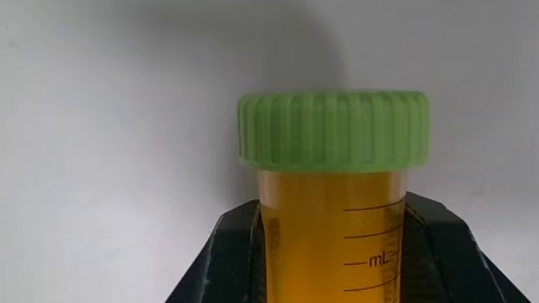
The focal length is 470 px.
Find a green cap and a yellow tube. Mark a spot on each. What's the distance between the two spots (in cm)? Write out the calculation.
Green cap: pixel (328, 130), depth ~ 7.6 cm
Yellow tube: pixel (331, 224), depth ~ 8.0 cm
Gap across the image ~ 1.6 cm
Depth gap = 8.0 - 7.6 = 0.4 cm
Straight-line distance = sqrt(gap across the image**2 + depth gap**2) = sqrt(1.6**2 + 0.4**2) = 1.6 cm
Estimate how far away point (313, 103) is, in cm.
7.6
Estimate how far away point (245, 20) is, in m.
0.104
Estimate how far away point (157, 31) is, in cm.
10.5
